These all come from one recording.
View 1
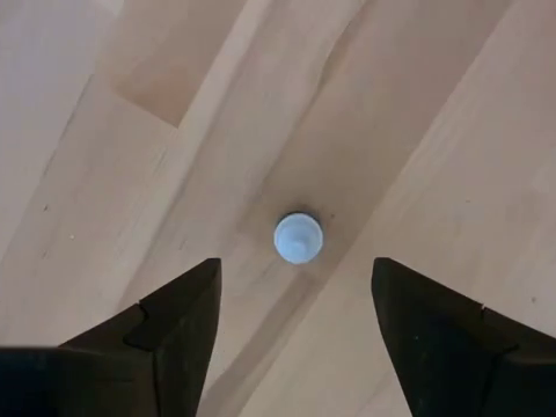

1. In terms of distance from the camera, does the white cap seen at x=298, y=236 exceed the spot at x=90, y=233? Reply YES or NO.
NO
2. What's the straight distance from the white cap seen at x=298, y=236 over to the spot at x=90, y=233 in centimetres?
Roughly 9.8 cm in a straight line.
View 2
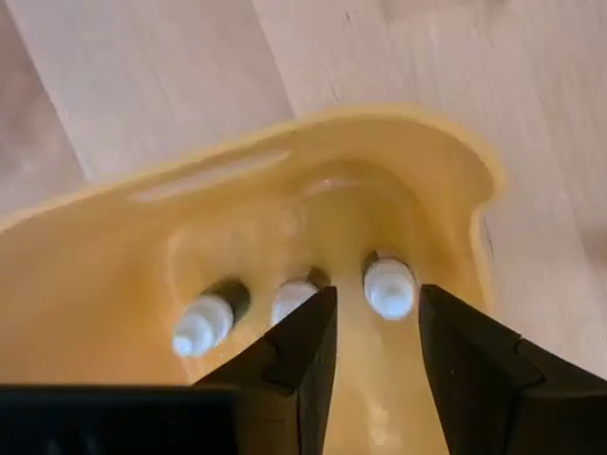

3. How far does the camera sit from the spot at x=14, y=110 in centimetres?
Estimated at 18.4 cm.
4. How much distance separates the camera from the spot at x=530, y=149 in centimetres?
Somewhere near 15.8 cm.
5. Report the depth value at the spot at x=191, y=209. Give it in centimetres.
Close to 16.8 cm.
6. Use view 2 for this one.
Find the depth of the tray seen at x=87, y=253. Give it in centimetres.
Roughly 14.1 cm.
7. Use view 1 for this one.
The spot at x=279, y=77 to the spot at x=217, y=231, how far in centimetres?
About 7.2 cm, straight-line.
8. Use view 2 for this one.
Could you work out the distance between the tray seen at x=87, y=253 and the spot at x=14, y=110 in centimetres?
Somewhere around 8.8 cm.
